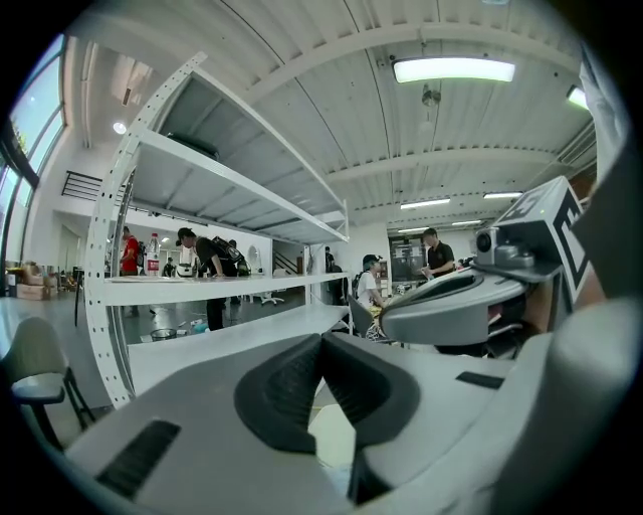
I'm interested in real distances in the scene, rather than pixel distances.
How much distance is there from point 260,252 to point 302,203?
2.895m

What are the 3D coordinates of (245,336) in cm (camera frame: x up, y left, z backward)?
(-54.5, 48.5, -85.7)

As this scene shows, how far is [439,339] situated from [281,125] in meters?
2.361

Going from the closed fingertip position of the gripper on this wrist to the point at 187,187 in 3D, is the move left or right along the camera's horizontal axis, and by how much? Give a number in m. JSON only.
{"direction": "left", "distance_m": 0.598}

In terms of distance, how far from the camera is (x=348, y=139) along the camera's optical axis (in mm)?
1902

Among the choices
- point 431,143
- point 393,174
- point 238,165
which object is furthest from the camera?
point 393,174

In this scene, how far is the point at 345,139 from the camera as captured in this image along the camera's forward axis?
190.0 cm

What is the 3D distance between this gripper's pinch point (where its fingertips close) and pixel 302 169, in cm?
120.8

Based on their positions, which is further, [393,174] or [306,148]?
[393,174]

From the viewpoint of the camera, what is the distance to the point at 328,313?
5.022ft

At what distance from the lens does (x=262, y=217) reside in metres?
1.021

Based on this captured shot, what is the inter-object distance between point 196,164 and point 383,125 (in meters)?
2.244

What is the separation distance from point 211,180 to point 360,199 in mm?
3858

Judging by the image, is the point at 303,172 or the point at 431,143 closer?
the point at 303,172

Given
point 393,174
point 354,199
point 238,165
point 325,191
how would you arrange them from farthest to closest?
1. point 354,199
2. point 393,174
3. point 325,191
4. point 238,165

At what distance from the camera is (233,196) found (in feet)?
2.183

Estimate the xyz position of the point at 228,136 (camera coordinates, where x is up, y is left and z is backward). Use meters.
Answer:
(0.685, 0.539, -0.681)

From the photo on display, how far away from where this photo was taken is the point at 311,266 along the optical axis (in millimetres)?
2153

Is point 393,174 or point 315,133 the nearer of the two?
point 315,133

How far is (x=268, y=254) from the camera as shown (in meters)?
4.038

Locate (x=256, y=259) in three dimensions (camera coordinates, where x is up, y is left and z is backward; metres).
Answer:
(-0.180, 1.822, -4.157)

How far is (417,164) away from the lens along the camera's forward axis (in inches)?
81.73

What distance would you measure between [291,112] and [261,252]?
346.9 centimetres

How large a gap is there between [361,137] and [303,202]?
134.3cm

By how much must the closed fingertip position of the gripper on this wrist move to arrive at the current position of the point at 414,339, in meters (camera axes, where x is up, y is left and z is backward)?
(-0.003, -0.053, 0.028)

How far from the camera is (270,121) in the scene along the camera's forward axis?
4.706ft

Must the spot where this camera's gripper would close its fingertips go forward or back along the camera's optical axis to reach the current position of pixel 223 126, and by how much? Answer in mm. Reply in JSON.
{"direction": "forward", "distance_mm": 493}
